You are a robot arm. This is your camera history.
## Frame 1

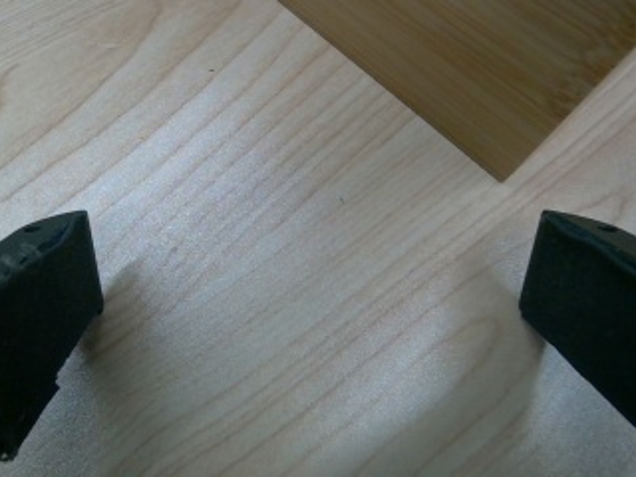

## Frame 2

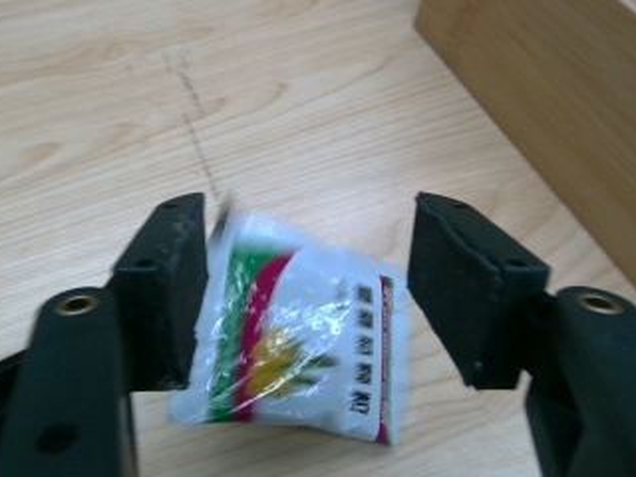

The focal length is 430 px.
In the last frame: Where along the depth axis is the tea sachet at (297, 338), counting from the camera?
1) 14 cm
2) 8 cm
1)

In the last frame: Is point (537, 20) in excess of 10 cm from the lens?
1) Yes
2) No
1)

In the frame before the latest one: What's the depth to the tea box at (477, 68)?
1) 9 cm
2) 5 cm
1)

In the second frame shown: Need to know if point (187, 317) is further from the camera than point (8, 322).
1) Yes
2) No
2)

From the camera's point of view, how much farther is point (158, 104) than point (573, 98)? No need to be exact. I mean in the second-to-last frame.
3 cm.

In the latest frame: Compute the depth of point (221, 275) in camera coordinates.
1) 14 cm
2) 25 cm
1)

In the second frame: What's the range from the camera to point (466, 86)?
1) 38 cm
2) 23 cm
2)

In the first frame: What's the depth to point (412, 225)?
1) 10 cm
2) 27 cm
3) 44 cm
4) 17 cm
1)

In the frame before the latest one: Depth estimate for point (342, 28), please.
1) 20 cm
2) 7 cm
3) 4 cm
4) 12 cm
4)

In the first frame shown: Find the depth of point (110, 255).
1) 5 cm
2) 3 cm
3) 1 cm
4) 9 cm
4)

